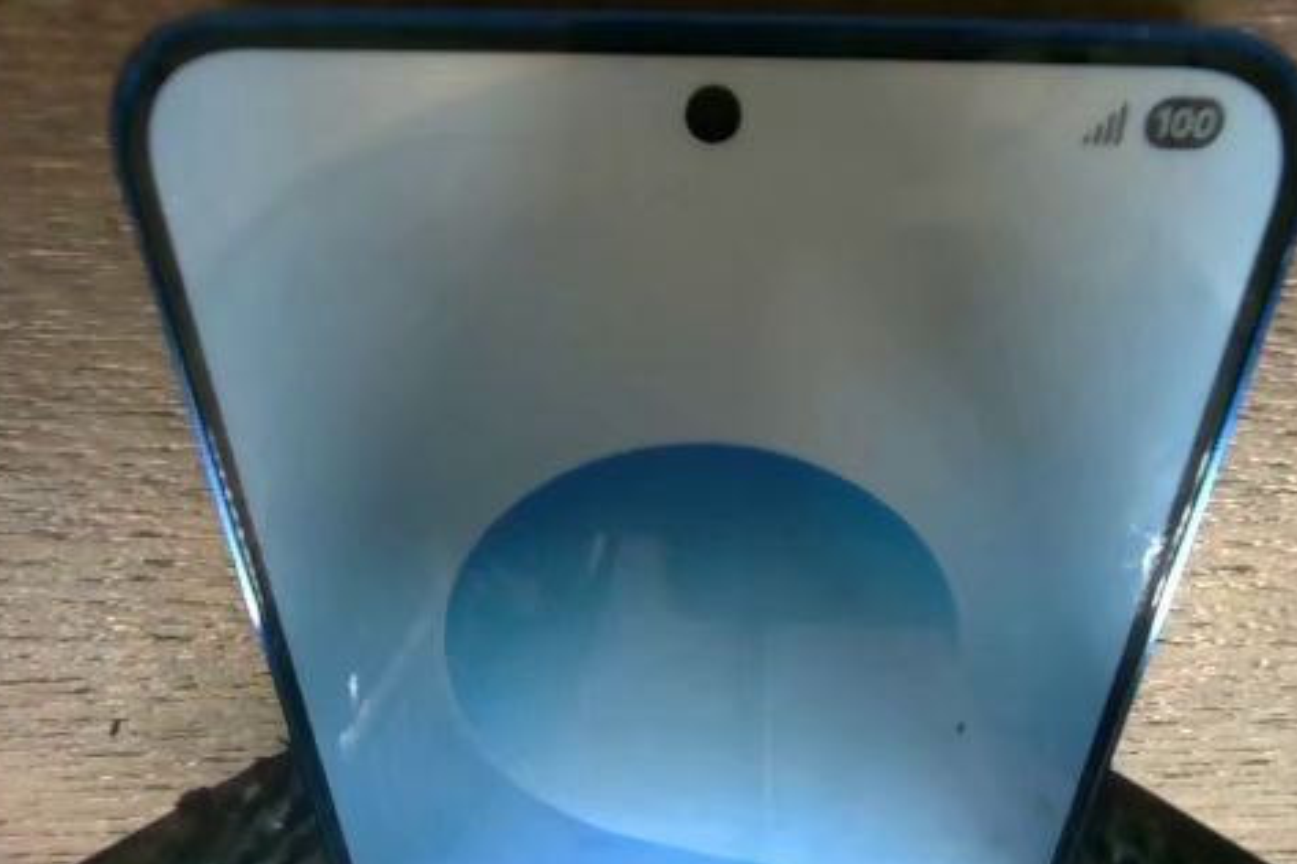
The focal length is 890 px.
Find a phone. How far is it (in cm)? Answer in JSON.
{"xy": [719, 325], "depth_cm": 6.0}
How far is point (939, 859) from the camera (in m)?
0.084
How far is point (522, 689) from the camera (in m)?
0.074
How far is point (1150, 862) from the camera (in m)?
0.080
